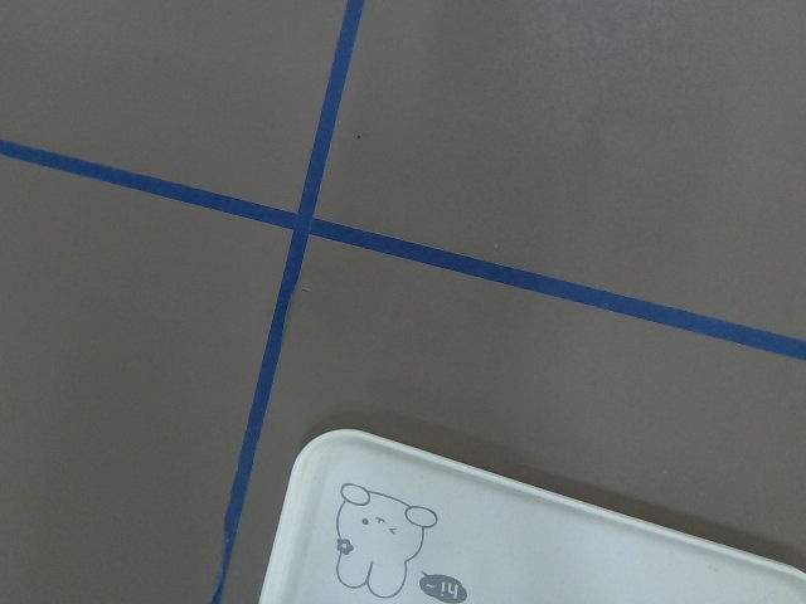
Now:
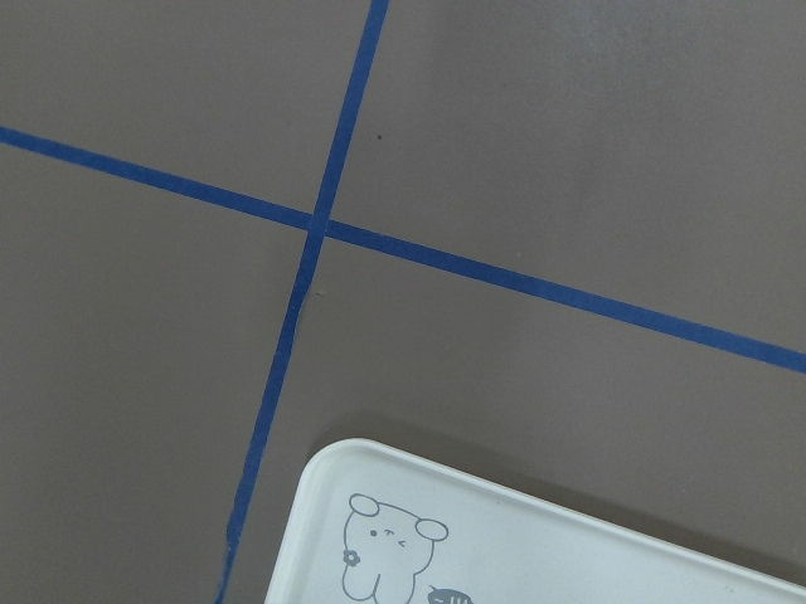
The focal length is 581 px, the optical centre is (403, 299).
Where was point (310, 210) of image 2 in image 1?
[294, 210]
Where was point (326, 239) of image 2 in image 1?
[311, 237]
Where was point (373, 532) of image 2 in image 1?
[365, 521]
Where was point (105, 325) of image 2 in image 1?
[102, 326]
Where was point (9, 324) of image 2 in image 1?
[11, 328]
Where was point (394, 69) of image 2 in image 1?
[372, 71]
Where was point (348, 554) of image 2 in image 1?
[341, 542]
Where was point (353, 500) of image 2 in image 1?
[344, 489]
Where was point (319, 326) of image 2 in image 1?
[307, 321]
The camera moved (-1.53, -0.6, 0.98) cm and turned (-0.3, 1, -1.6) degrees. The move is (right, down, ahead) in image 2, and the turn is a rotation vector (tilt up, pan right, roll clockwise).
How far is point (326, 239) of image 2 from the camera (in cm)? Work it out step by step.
In image 1: (311, 237)
Lens distortion: small
With the camera's turn undone = (311, 237) rotated by (0.3, -1, 1.6) degrees = (302, 231)
Disparity in x = 302 - 326 = -24 px
Pixels from centre = 302 - 403 = -101 px
Depth = (focal length · move right - pixels from centre · move ahead) / disparity = (581 · (-1.53) - (-101) · 0.98) / (-24) = (-888.93 - (-98.98)) / (-24) = -789.95 / (-24) = 32.9 cm
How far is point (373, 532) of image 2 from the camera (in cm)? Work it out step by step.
In image 1: (365, 521)
Lens distortion: small
With the camera's turn undone = (365, 521) rotated by (0.3, -1, 1.6) degrees = (349, 517)
Disparity in x = 349 - 373 = -24 px
Pixels from centre = 349 - 403 = -54 px
Depth = (focal length · move right - pixels from centre · move ahead) / disparity = (581 · (-1.53) - (-54) · 0.98) / (-24) = (-888.93 - (-52.92)) / (-24) = -836.01 / (-24) = 34.8 cm
